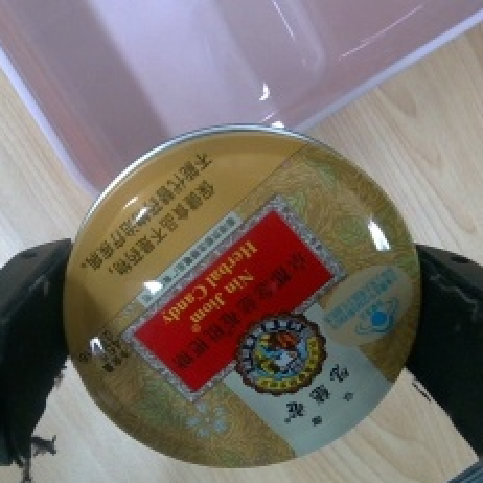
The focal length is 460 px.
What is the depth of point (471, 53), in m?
0.272
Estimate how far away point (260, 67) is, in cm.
25.4
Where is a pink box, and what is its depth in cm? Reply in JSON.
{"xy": [132, 72], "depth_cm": 24.6}
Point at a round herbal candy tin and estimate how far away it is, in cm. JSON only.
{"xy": [243, 297], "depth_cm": 8.1}
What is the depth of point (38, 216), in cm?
25.0
